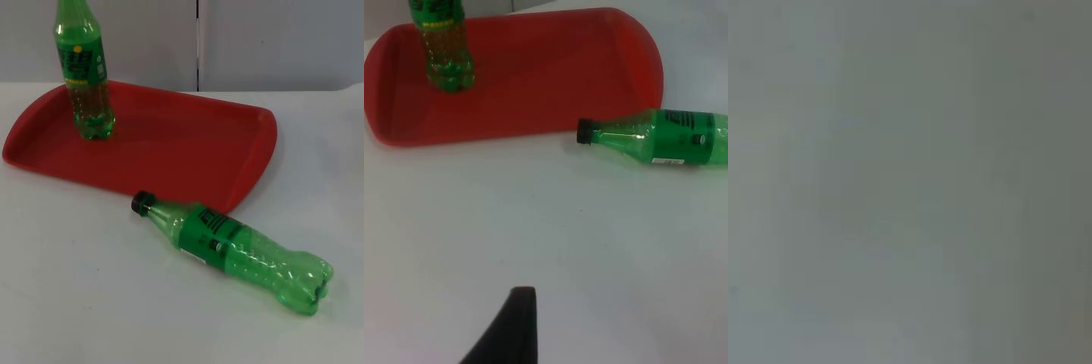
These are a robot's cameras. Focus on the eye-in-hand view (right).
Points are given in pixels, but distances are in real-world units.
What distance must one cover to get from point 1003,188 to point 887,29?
0.236ft

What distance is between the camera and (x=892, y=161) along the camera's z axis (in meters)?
0.353

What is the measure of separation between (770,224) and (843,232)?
27 millimetres

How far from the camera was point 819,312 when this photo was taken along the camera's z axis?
1.132ft

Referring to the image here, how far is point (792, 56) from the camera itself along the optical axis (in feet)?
1.175

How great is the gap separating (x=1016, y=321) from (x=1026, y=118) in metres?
0.074

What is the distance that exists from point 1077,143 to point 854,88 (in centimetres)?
8.3

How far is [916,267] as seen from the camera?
348 millimetres

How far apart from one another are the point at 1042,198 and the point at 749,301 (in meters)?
0.112

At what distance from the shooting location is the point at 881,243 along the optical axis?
34.9 centimetres

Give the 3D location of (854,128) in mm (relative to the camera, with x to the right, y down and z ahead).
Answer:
(-20, -20, 355)

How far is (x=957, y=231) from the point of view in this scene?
350 millimetres

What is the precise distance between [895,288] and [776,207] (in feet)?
0.172

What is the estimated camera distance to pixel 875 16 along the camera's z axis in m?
0.361

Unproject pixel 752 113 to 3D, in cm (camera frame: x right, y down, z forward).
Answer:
(-5.7, -2.5, 35.5)

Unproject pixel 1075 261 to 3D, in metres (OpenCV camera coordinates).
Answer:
(0.060, 0.029, 0.350)

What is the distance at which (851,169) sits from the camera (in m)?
0.353

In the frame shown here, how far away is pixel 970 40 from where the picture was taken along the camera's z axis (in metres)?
0.360
